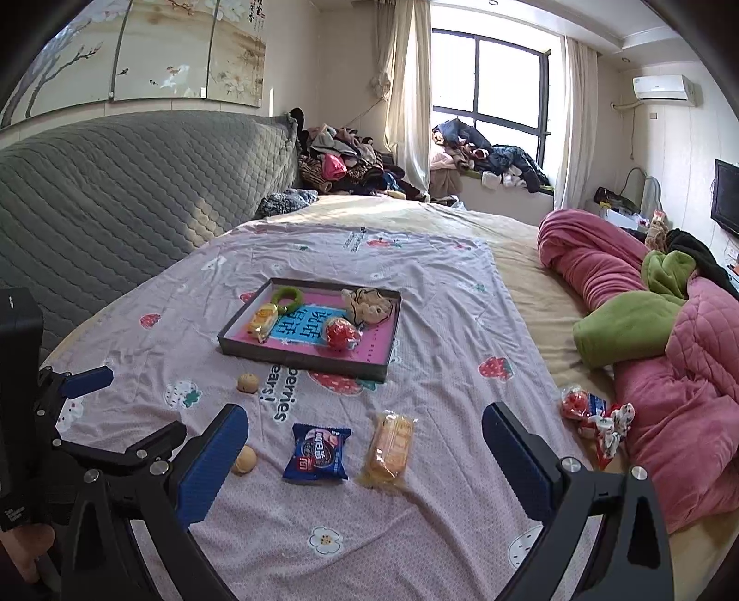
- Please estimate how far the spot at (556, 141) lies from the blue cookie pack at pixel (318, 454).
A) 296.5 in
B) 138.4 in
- B
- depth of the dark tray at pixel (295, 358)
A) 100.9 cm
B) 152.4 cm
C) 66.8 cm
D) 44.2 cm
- D
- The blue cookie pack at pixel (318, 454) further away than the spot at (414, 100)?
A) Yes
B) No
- B
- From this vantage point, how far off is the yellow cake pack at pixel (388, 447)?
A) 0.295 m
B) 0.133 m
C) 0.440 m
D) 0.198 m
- A
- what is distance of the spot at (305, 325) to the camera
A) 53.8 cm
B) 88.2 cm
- A
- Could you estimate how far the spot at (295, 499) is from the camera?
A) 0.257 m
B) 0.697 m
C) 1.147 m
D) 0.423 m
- A
